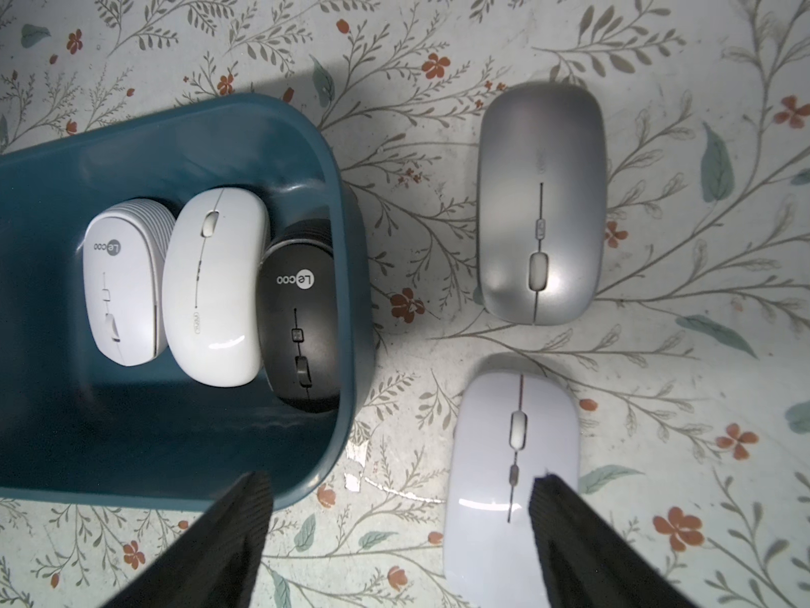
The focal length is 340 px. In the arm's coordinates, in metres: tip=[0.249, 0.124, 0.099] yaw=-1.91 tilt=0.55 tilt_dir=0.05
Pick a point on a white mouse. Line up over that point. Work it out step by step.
White mouse: pixel (517, 473)
Where the gripper would land: (444, 405)
Error right in the image ~ 0.036 m
Error up in the image ~ -0.020 m
Image right, in the arm's axes = (cos(yaw), sin(yaw)) = (cos(-1.91), sin(-1.91)) = (-0.333, -0.943)
Image up, in the arm's axes = (-sin(yaw), cos(yaw)) = (0.943, -0.333)
Move = error right * image right + error up * image up = 0.036 * (-0.333, -0.943) + (-0.020) * (0.943, -0.333) = (-0.031, -0.027) m
Target = tip + move = (0.249, 0.124) + (-0.031, -0.027) = (0.218, 0.097) m
Distance to move = sqrt((-0.031)**2 + (-0.027)**2) = 0.041 m
Lined up to begin with (within 0.02 m)? 0.041 >= 0.02, so no
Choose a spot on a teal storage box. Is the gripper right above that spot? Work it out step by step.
Teal storage box: pixel (10, 369)
Where the gripper would land: (444, 405)
Error right in the image ~ -0.256 m
Error up in the image ~ 0.014 m
Image right, in the arm's axes = (cos(yaw), sin(yaw)) = (cos(-1.91), sin(-1.91)) = (-0.333, -0.943)
Image up, in the arm's axes = (-sin(yaw), cos(yaw)) = (0.943, -0.333)
Move = error right * image right + error up * image up = -0.256 * (-0.333, -0.943) + 0.014 * (0.943, -0.333) = (0.098, 0.237) m
Target = tip + move = (0.249, 0.124) + (0.098, 0.237) = (0.347, 0.361) m
Distance to move = sqrt(0.098**2 + 0.237**2) = 0.256 m
Lined up (within 0.02 m)? 0.256 >= 0.02, so no
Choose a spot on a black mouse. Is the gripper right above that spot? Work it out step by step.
Black mouse: pixel (299, 326)
Where the gripper would land: (444, 405)
Error right in the image ~ -0.068 m
Error up in the image ~ 0.041 m
Image right, in the arm's axes = (cos(yaw), sin(yaw)) = (cos(-1.91), sin(-1.91)) = (-0.333, -0.943)
Image up, in the arm's axes = (-sin(yaw), cos(yaw)) = (0.943, -0.333)
Move = error right * image right + error up * image up = -0.068 * (-0.333, -0.943) + 0.041 * (0.943, -0.333) = (0.061, 0.050) m
Target = tip + move = (0.249, 0.124) + (0.061, 0.050) = (0.310, 0.174) m
Distance to move = sqrt(0.061**2 + 0.050**2) = 0.079 m
Lined up (within 0.02 m)? 0.079 >= 0.02, so no
